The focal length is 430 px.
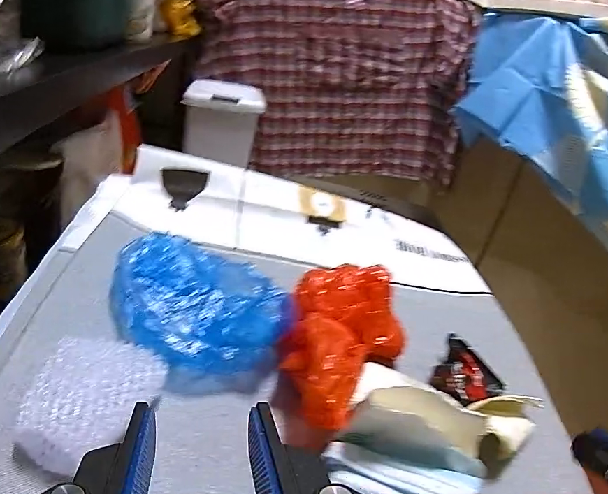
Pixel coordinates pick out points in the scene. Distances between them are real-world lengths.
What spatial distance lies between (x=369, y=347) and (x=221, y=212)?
0.243 m

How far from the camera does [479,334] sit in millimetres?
398

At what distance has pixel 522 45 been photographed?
84.0cm

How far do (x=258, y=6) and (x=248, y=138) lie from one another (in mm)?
391

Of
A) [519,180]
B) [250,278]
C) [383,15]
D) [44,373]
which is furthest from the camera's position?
[383,15]

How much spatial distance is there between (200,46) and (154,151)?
0.757 meters

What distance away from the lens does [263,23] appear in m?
1.062

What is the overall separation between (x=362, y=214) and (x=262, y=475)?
1.479ft

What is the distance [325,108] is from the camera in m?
1.198

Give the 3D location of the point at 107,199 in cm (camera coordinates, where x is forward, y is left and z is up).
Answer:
(43.3, 21.0, 5.7)

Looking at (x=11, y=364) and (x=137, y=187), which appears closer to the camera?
(x=11, y=364)

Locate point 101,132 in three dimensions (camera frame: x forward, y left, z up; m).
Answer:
(0.580, 0.293, 0.182)

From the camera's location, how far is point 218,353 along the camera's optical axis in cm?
25.2

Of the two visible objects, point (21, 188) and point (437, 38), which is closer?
point (21, 188)

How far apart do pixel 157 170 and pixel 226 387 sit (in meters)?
0.298

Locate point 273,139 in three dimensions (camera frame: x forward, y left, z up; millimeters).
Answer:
(1220, 79, 311)

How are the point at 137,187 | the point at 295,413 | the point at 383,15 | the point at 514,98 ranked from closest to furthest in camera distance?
the point at 295,413
the point at 137,187
the point at 514,98
the point at 383,15

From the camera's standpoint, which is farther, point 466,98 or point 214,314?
point 466,98

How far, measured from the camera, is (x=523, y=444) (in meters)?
0.284

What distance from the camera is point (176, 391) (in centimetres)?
24.4

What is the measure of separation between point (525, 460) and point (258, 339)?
0.229m

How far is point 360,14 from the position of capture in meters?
1.075

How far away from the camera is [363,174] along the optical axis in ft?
4.403
